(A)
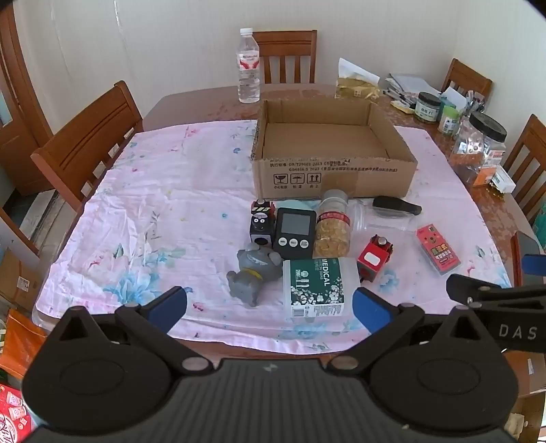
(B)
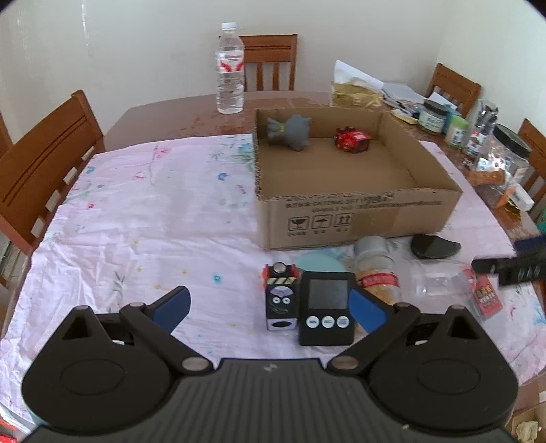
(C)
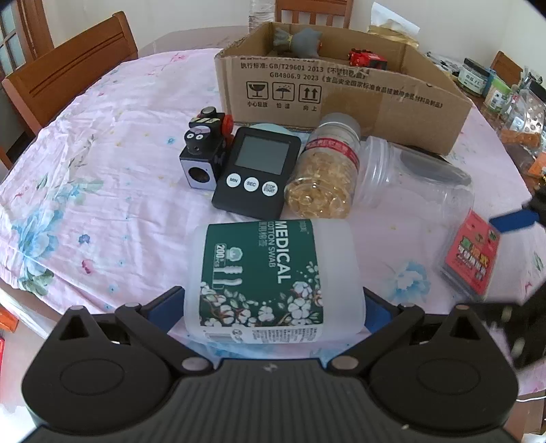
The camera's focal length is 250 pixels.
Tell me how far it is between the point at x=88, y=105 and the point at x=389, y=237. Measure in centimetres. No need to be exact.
45

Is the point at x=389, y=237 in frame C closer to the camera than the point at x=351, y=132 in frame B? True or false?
true

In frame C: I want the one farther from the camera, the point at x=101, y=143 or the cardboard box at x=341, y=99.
point at x=101, y=143

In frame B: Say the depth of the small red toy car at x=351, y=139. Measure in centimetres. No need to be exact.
39

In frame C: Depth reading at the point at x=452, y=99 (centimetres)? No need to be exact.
16

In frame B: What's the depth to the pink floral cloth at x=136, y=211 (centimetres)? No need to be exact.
31

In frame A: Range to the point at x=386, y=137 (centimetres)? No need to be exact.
43

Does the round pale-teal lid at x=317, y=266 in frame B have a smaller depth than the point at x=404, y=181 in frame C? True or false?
false

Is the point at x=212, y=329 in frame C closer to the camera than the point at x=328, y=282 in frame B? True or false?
true

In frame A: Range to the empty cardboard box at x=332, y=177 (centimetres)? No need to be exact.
35

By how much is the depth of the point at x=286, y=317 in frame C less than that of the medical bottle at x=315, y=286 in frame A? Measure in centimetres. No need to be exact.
15

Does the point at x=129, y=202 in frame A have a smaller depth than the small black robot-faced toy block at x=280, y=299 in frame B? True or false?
false

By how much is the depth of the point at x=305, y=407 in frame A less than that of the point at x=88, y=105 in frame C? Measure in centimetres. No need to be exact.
25

